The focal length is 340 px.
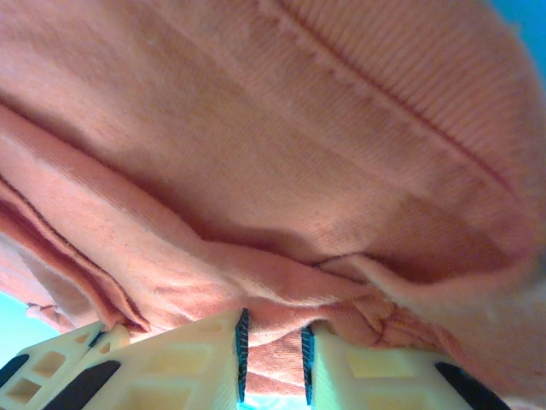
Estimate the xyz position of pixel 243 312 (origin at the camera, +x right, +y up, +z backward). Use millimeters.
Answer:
(-7, -28, -86)

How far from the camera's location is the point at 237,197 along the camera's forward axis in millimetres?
63

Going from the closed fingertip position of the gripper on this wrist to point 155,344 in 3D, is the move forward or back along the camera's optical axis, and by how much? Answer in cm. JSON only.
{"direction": "back", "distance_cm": 2.4}

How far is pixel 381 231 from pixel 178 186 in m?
0.040

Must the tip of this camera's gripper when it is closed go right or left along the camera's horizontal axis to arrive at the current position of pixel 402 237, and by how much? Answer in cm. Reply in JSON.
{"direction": "right", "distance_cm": 2.1}

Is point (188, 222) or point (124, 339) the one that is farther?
point (124, 339)

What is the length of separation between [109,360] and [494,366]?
74 millimetres

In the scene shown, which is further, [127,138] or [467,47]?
[127,138]

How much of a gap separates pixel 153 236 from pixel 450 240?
6.1cm

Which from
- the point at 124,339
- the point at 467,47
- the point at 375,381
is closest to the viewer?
the point at 467,47

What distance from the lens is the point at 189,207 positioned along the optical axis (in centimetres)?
7.1

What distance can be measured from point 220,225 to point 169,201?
1.2 cm

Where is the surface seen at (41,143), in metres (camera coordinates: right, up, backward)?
(-0.049, 0.013, -0.071)

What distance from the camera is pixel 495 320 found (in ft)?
0.185

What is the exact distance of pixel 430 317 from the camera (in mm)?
62

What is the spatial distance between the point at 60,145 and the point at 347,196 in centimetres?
6.1

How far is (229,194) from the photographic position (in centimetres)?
6.4

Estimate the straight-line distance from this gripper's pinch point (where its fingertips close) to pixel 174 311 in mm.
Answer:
35

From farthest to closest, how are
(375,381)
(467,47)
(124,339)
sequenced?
(124,339) → (375,381) → (467,47)

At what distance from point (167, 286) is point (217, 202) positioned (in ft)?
0.150

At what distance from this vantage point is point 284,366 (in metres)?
0.104

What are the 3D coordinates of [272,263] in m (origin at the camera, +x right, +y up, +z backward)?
(0.000, -0.012, -0.071)

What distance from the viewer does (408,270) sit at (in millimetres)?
61

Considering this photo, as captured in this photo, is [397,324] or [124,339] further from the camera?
[124,339]

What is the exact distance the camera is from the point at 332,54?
1.64 inches

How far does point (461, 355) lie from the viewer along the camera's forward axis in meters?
0.067

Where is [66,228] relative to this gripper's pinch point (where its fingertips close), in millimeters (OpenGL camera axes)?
(-62, 27, -5)
